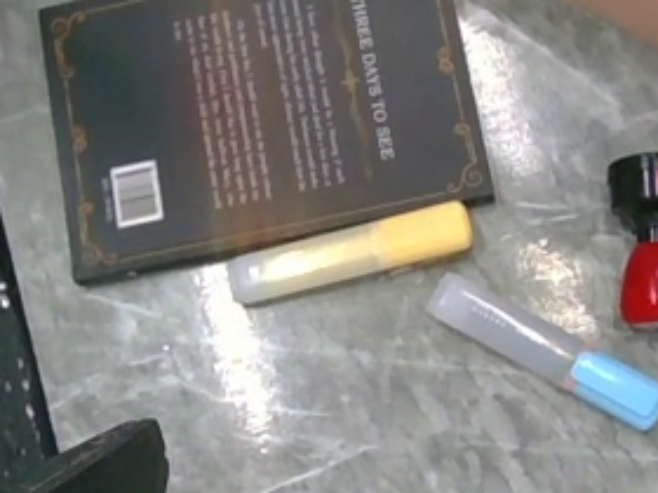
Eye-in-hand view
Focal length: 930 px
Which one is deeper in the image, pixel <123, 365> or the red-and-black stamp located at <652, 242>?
pixel <123, 365>
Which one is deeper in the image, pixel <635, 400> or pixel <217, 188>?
pixel <217, 188>
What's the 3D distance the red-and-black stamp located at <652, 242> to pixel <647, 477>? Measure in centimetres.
10.8
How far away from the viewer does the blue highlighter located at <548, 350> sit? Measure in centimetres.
41.3
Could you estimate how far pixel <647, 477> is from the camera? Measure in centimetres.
40.4
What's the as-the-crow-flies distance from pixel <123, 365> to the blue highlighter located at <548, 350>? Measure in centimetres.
20.7
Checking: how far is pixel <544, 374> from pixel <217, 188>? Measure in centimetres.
18.3
